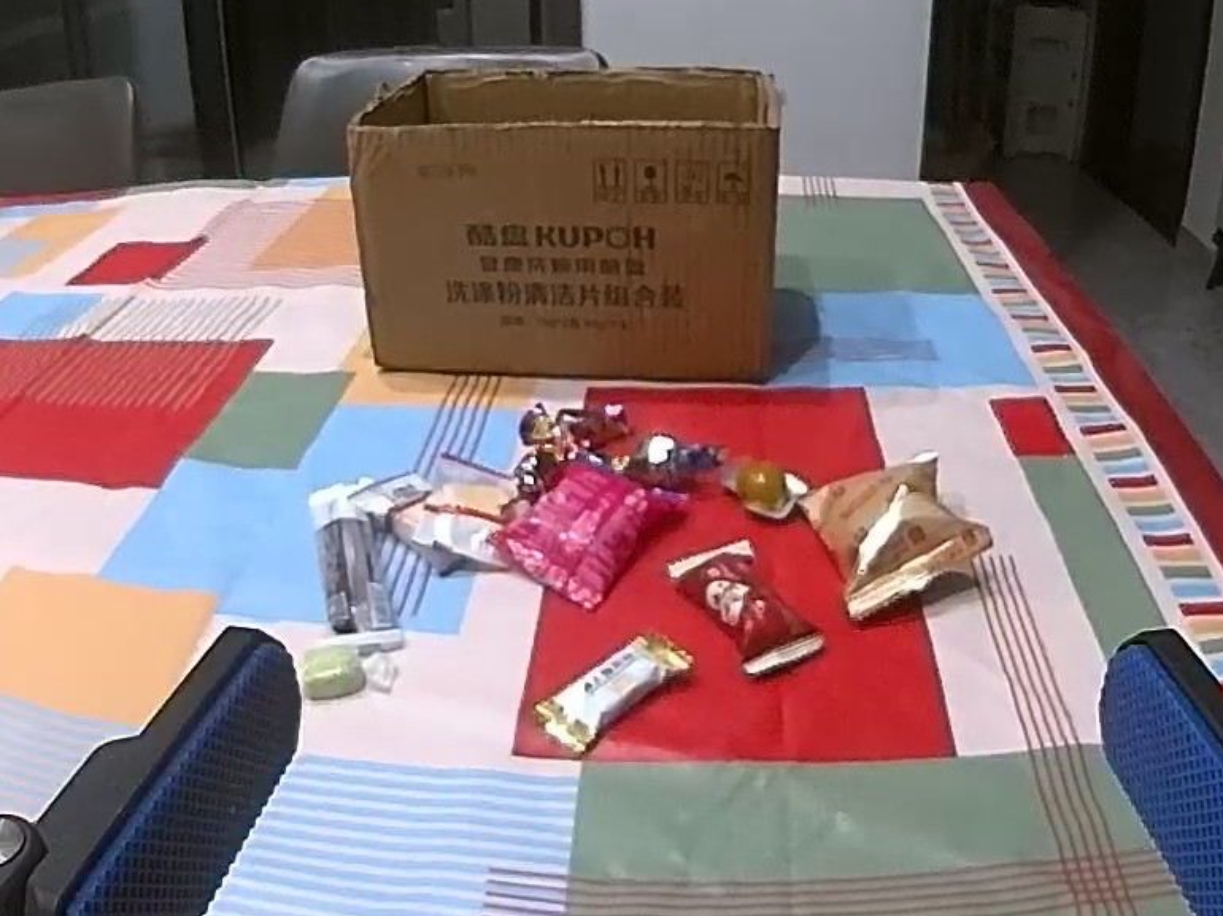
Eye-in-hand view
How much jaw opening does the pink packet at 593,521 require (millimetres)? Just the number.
60
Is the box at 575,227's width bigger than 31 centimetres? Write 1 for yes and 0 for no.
0
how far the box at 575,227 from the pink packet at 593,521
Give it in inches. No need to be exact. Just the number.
7
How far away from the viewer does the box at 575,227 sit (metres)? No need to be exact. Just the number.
0.51
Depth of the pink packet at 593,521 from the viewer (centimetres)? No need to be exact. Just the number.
41
